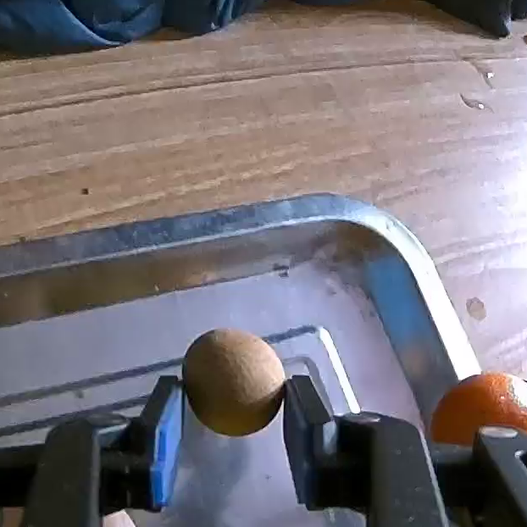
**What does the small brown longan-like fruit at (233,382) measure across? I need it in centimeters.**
~2.2 cm

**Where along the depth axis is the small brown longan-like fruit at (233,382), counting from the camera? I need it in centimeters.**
~12.5 cm

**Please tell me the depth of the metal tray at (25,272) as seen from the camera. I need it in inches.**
~6.9 in

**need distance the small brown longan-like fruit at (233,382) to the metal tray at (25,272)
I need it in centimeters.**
~8.0 cm

